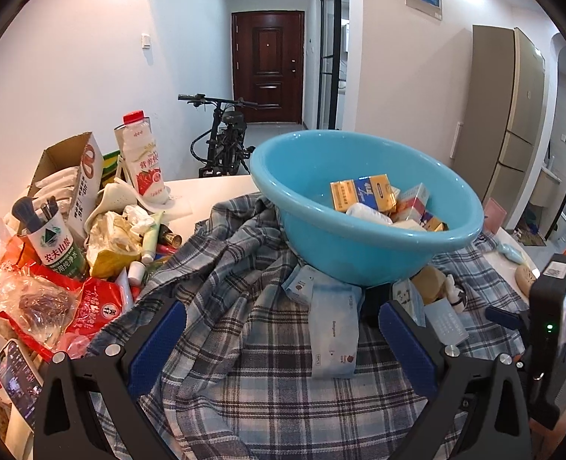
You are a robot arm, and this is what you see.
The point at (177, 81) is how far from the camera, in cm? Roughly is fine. 127 centimeters
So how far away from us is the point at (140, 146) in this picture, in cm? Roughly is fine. 32 centimeters
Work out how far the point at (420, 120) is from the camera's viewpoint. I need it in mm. 1323 millimeters
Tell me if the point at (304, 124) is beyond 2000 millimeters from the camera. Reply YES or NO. YES
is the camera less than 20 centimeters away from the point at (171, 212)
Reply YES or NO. NO
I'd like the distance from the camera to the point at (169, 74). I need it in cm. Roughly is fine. 113 centimeters
